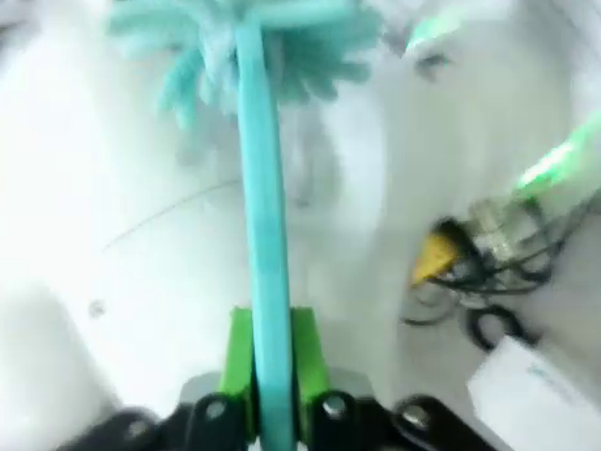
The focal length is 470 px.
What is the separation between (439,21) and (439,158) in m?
0.236

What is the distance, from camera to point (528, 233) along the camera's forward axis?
1.347 ft

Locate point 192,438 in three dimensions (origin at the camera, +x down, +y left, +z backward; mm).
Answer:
(45, 22, -91)

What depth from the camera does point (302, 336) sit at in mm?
127

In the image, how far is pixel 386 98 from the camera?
24.8cm

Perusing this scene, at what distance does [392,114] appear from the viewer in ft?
0.801

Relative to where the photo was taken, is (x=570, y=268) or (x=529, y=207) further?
(x=570, y=268)

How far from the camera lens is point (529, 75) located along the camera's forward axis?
32.7 cm

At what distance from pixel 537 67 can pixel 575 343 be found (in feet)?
3.968

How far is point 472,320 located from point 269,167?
1.548m

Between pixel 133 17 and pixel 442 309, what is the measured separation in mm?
1601

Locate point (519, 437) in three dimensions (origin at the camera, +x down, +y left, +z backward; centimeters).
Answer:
(71.7, -76.3, -138.4)

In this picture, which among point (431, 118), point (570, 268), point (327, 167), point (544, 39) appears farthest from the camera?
point (570, 268)

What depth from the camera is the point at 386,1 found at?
465 mm

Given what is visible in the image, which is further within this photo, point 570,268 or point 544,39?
point 570,268

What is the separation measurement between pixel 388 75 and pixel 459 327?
1.465 m

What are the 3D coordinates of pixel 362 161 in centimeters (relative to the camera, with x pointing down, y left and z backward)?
(-3.2, -3.1, -23.4)

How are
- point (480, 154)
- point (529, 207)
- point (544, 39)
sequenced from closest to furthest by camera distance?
point (480, 154)
point (544, 39)
point (529, 207)

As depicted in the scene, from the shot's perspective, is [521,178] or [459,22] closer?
[521,178]

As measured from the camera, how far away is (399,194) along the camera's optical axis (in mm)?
236

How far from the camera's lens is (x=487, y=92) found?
0.958 feet

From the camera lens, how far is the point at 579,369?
1.237 m

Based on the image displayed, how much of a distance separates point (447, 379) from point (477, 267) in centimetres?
137.2
